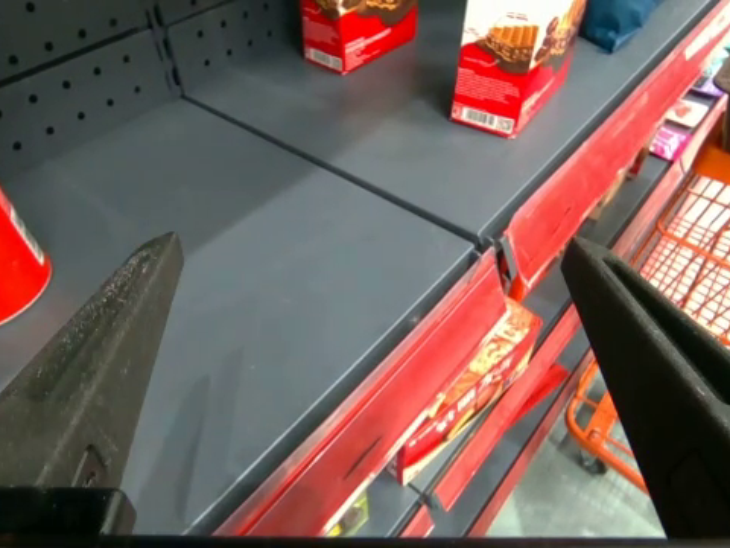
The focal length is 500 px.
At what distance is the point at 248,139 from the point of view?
1.117ft

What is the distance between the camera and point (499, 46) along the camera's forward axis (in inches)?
11.97

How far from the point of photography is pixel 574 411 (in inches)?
39.15

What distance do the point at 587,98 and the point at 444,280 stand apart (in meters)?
0.207

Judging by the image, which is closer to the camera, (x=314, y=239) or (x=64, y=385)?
(x=64, y=385)

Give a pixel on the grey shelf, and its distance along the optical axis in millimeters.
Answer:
[303,259], 266 millimeters

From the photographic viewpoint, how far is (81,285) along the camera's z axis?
25.6cm

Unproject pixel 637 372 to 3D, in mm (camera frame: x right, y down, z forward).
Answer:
(51, 19, 97)

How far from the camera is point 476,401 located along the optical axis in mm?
558

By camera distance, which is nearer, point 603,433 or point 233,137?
point 233,137

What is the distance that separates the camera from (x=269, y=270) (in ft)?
0.854

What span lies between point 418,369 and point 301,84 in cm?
25.3

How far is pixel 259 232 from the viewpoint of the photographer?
0.914 ft

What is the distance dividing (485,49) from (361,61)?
141 mm

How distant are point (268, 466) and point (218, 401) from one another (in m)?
0.038

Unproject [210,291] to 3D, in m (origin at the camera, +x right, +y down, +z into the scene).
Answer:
(-0.079, 0.009, 0.250)

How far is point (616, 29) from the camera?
407 mm

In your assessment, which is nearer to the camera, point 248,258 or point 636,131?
point 248,258
